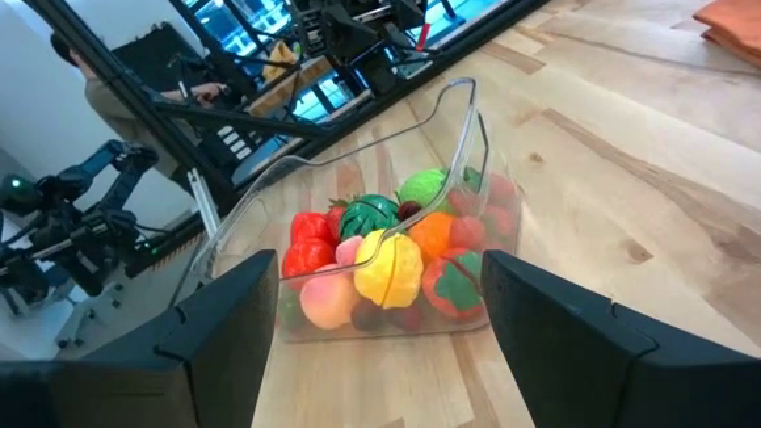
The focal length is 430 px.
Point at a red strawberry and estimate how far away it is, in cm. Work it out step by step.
Pixel: (310, 227)
Endpoints: (291, 227), (330, 229)
Size in pixels = sqrt((330 - 291)^2 + (229 - 227)^2) = 39 px
Real size ≈ 4.0 cm
Distance = focal length * real size / size in pixels = 430 * 4.0 / 39 = 44.1 cm
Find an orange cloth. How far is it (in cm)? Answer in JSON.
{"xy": [736, 15], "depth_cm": 33.4}
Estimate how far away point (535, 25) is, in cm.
62.5
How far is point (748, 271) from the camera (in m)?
0.211
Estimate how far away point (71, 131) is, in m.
3.156
